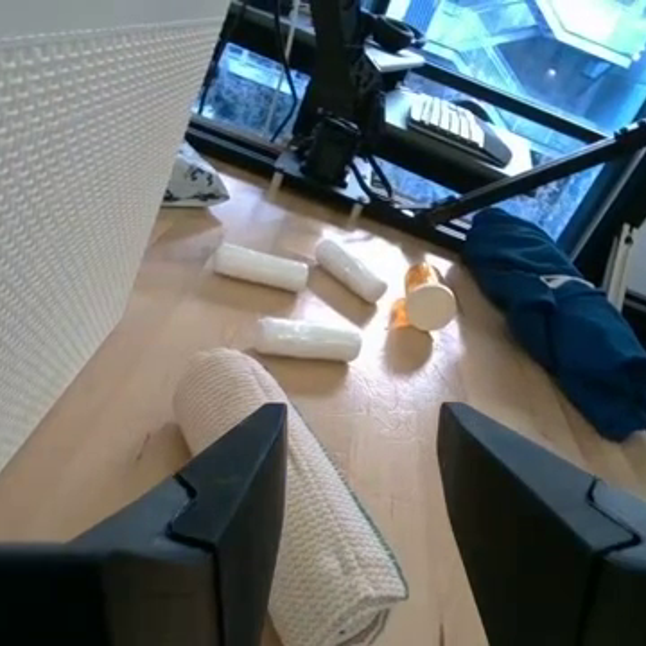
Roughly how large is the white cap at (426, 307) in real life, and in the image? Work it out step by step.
Physical span ~ 4.7 cm
Edges: (406, 313), (455, 300)
Span in the image = sqrt((455 - 406)**2 + (313 - 300)**2) = 51 px
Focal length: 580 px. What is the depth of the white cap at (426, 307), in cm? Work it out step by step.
Depth = focal length * physical span / span in the image = 580 * 4.7 / 51 = 53.5 cm
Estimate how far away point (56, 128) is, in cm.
16.8
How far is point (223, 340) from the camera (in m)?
0.420
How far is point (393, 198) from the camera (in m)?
0.785
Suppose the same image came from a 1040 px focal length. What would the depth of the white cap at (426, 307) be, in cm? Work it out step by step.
Depth = focal length * physical span / span in the image = 1040 * 4.7 / 51 = 95.8 cm
